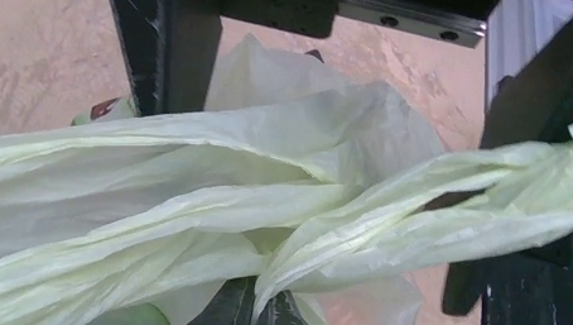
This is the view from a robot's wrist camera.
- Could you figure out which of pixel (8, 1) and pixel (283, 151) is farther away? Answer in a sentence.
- Pixel (8, 1) is the more distant one.
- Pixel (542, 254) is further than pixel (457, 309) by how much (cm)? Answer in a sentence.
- My estimate is 29.8cm.
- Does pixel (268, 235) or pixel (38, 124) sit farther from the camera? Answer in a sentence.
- Pixel (38, 124) is further away.
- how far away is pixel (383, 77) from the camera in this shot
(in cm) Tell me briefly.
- 50.6cm.
